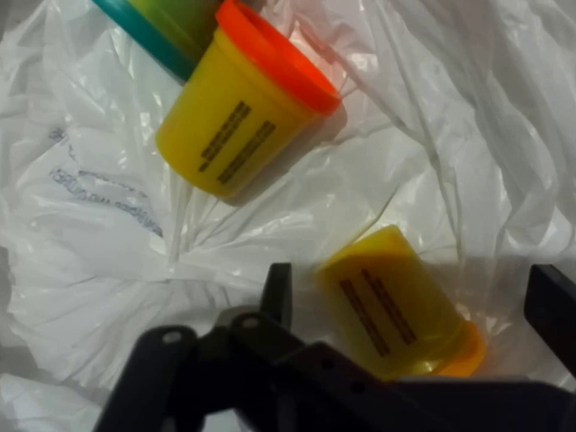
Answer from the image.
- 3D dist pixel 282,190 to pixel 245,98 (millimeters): 54
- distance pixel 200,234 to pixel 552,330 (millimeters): 138
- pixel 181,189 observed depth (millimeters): 191
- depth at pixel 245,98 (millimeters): 143
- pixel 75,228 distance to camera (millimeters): 202
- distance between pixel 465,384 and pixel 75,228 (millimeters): 173
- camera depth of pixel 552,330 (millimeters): 134
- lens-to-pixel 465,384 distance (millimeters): 92
